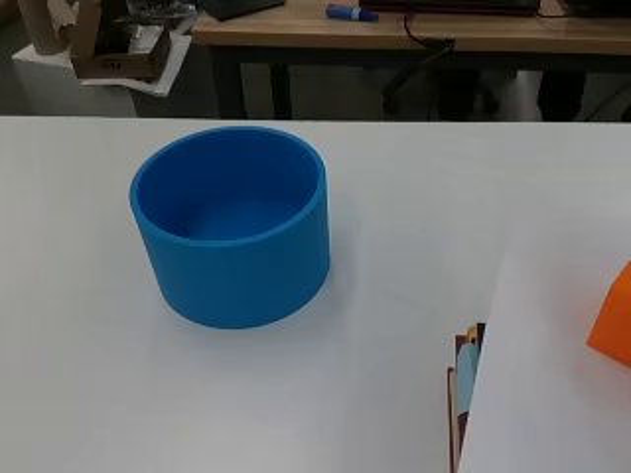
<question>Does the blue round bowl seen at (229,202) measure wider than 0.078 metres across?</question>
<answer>yep</answer>
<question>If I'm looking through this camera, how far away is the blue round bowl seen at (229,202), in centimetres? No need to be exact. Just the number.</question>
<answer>61</answer>
